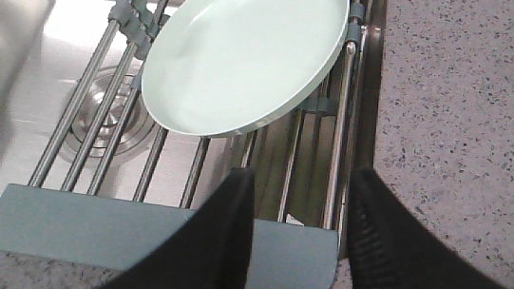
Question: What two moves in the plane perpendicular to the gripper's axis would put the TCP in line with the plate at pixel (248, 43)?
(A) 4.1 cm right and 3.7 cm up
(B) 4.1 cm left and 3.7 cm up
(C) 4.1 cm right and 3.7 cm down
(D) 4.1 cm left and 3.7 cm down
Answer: (D) 4.1 cm left and 3.7 cm down

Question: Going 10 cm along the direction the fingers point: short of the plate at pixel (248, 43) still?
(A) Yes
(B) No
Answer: (A) Yes

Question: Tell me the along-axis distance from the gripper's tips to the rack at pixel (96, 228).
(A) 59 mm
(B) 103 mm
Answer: (B) 103 mm

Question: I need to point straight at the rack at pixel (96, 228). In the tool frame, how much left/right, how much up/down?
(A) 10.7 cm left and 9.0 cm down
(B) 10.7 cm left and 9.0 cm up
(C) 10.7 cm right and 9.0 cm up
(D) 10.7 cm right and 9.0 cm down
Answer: (A) 10.7 cm left and 9.0 cm down

